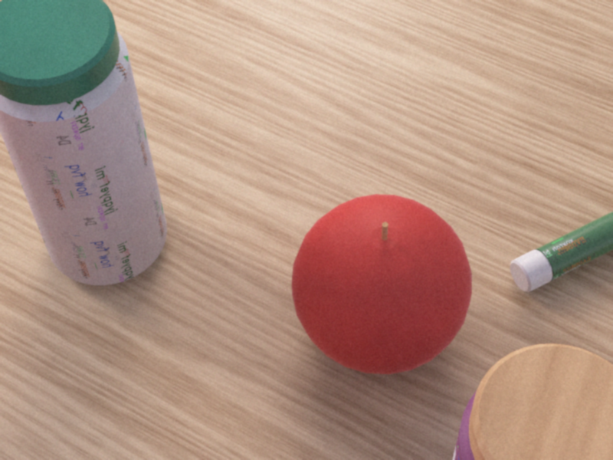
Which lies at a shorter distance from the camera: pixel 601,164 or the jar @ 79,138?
The jar @ 79,138.
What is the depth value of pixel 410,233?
470 millimeters.
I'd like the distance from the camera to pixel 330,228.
479 millimeters.
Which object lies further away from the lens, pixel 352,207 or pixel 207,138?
Pixel 207,138.
